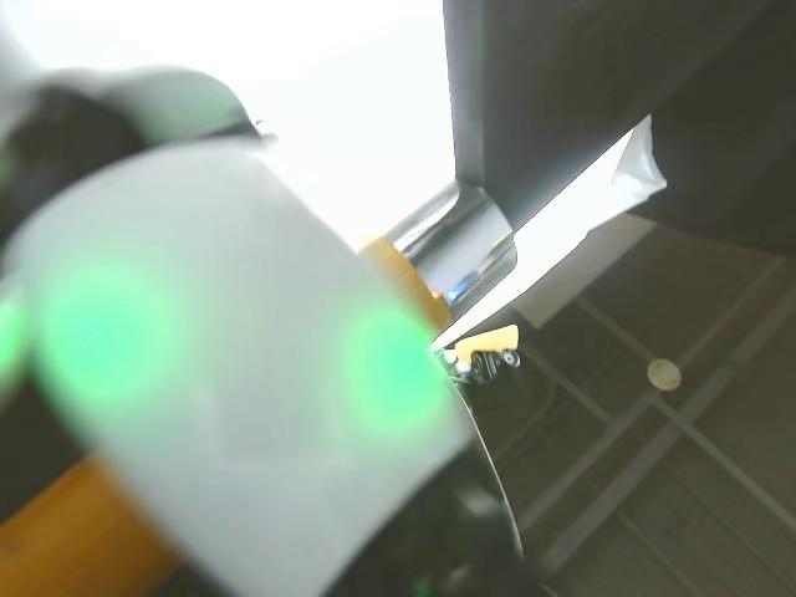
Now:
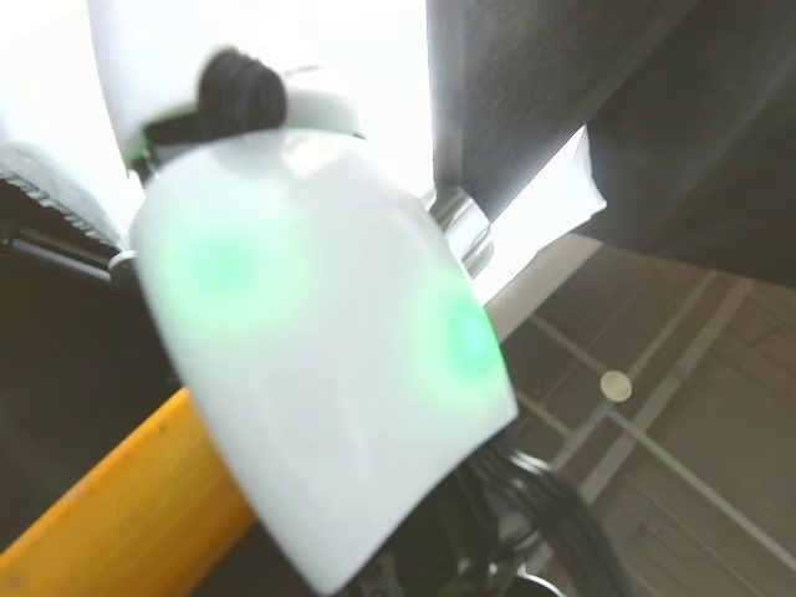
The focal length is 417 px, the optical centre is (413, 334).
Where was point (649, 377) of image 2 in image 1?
[701, 367]
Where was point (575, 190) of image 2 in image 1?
[630, 170]
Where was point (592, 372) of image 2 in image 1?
[639, 358]
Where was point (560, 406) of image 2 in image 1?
[602, 391]
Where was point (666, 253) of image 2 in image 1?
[730, 238]
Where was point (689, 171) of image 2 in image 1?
[768, 147]
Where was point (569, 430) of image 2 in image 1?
[610, 418]
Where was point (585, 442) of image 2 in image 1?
[626, 429]
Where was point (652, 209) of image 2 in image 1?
[718, 190]
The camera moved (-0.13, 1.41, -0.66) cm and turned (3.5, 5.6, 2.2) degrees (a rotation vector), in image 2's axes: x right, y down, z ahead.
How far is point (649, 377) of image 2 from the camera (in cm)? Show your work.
In image 1: (701, 367)
Lens distortion: too large to triangulate
Estimated depth ≈ 248.3 cm
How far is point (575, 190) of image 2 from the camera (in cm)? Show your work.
In image 1: (630, 170)
Lens distortion: small
Corrected for the turn = (630, 170) rotated by (-3.5, -5.6, -2.2) degrees = (571, 198)
Parallax in y = 198 - 190 = 8 px, too small to triangulate
Estimated depth ≈ 71.5 cm
